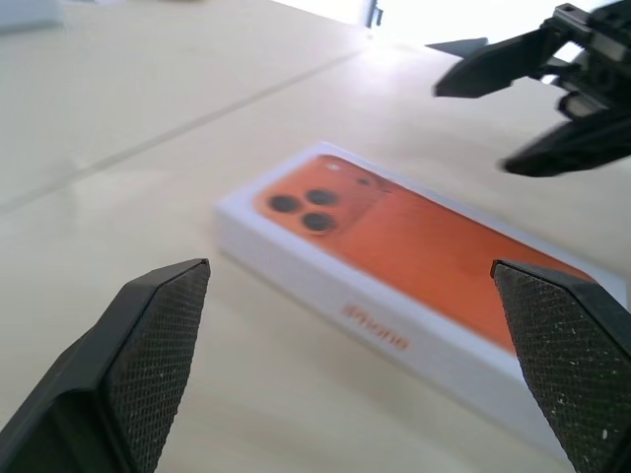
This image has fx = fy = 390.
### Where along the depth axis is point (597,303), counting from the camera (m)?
0.070 m

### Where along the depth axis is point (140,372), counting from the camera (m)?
0.064 m

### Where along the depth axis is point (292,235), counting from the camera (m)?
0.176 m

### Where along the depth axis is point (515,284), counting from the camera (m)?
0.093 m

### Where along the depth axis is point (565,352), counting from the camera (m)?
0.073 m

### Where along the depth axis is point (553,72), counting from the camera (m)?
0.206 m

